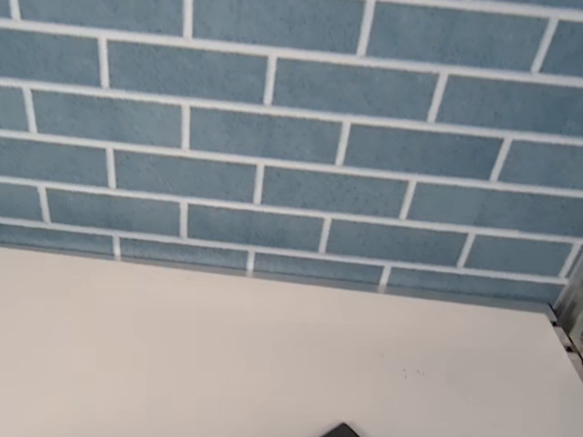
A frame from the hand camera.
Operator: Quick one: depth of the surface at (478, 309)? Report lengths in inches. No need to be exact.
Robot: Looking through the camera, the surface at (478, 309) is about 18 inches away.
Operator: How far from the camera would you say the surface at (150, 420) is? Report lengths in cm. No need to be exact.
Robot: Looking through the camera, the surface at (150, 420) is about 32 centimeters away.
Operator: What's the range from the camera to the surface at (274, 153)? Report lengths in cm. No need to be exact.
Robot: The camera is separated from the surface at (274, 153) by 44 centimeters.
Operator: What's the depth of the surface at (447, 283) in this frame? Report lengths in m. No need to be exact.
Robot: The surface at (447, 283) appears at a camera distance of 0.50 meters.
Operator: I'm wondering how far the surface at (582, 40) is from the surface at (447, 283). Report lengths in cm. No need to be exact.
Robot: The direct distance between the surface at (447, 283) and the surface at (582, 40) works out to 21 centimeters.
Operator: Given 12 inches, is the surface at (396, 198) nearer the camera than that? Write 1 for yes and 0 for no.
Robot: 0
